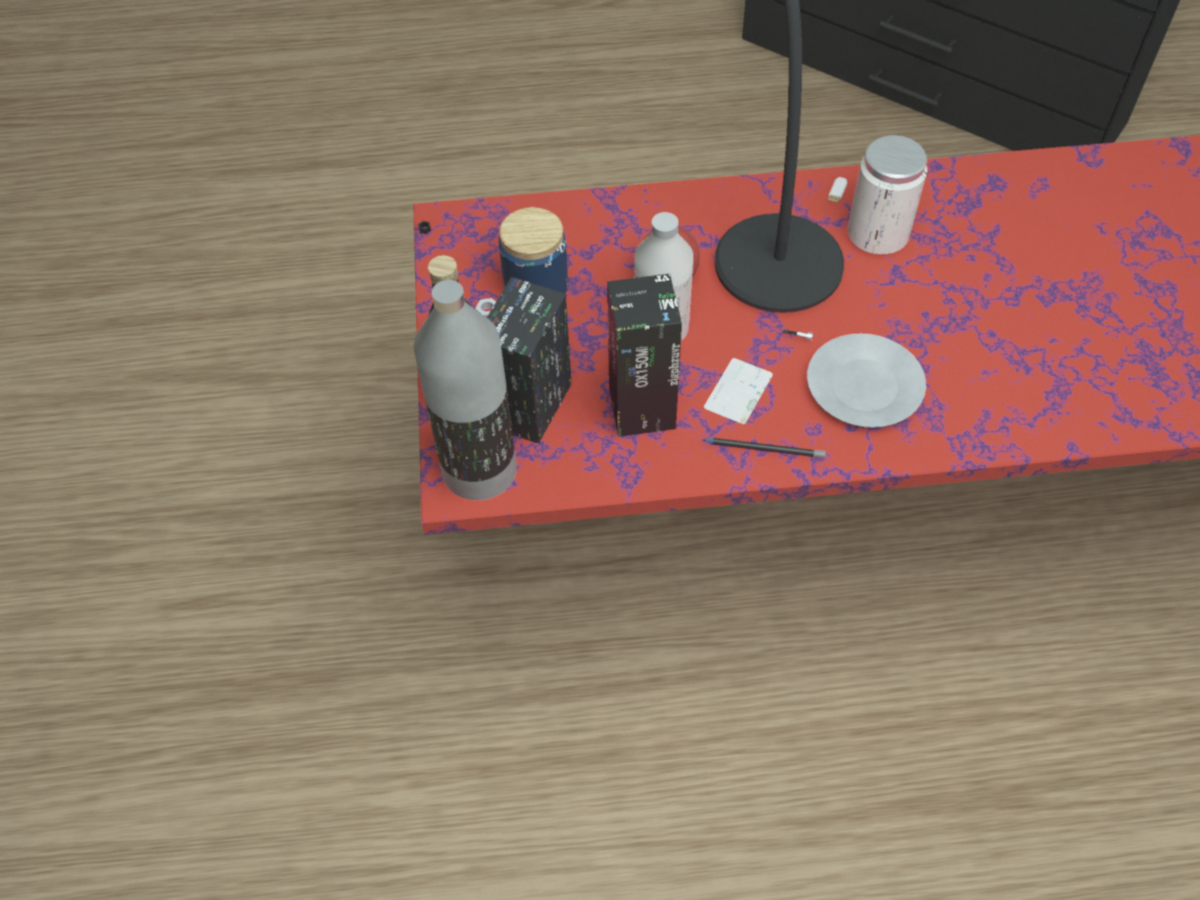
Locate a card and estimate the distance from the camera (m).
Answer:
[738, 391], 1.501 m

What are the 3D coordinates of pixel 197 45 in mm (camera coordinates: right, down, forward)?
(-941, -946, 2880)

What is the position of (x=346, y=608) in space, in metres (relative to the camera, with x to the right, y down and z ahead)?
(-0.421, 0.263, 2.046)

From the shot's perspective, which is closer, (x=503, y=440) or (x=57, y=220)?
(x=503, y=440)

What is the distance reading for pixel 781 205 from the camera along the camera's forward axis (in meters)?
1.52

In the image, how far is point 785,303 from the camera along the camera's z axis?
155.7 cm

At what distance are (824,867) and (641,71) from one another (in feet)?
5.89

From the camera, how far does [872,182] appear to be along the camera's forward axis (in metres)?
1.53

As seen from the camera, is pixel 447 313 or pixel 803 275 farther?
pixel 803 275

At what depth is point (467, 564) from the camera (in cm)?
208.8

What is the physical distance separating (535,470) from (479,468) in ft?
0.32

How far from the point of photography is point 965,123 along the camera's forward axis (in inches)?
104.07

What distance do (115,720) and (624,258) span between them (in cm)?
109.3

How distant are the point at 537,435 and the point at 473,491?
0.10 metres

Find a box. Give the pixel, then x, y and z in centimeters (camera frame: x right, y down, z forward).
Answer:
(643,353), at (4.7, -10.5, 134.2)

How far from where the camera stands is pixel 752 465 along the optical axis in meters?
1.44

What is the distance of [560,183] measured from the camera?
2.60m

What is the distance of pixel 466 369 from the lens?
1226mm

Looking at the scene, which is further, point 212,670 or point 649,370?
point 212,670
